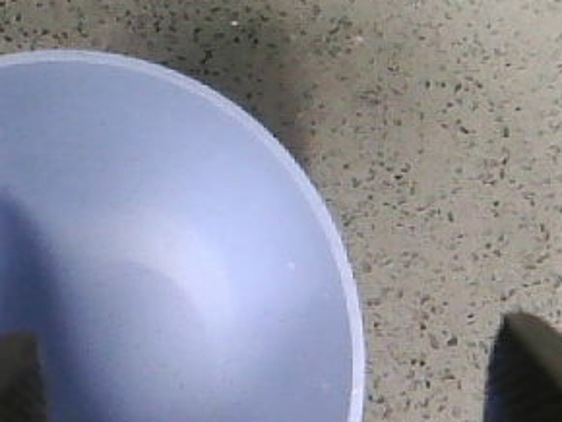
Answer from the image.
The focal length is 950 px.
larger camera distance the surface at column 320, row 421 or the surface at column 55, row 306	The surface at column 55, row 306.
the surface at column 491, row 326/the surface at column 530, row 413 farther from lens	The surface at column 491, row 326.
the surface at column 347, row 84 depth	30.2 cm.
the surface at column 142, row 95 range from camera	24.5 cm.
